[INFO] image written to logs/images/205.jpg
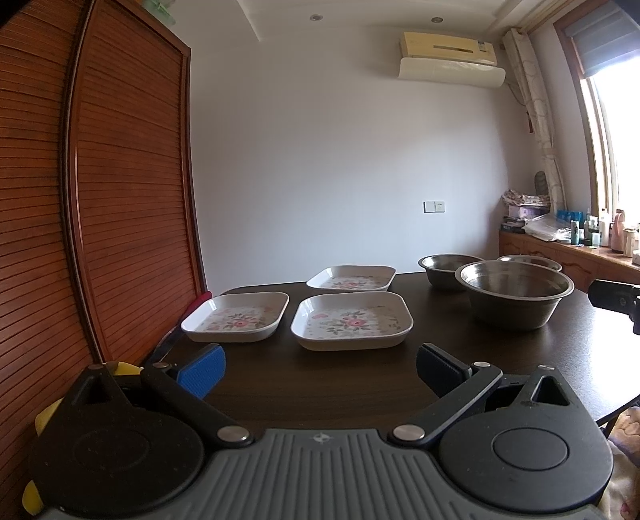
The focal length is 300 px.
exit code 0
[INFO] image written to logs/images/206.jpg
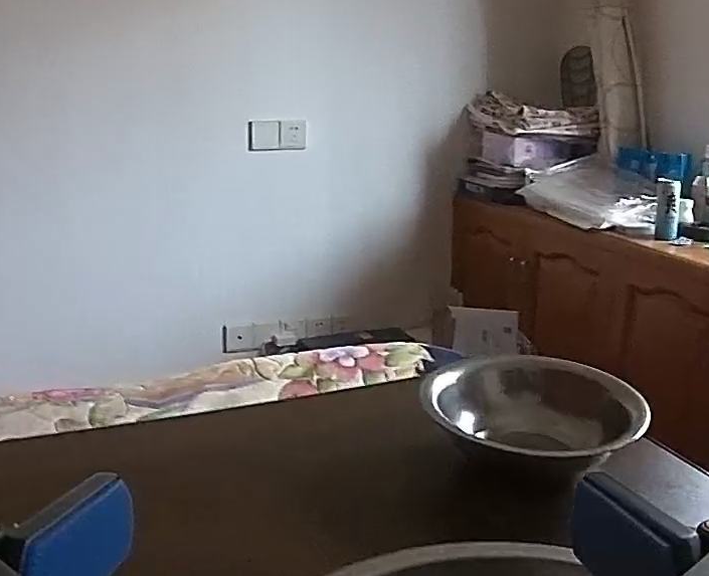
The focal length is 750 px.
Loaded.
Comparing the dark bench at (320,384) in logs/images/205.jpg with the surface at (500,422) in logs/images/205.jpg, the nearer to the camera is the surface at (500,422) in logs/images/205.jpg.
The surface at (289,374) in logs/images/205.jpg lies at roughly 0.30 meters from the camera.
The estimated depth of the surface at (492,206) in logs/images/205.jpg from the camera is 2.00 meters.
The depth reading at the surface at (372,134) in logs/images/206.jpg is 2.13 meters.
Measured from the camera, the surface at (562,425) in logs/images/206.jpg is 0.46 meters away.
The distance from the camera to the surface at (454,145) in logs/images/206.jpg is 2.22 meters.
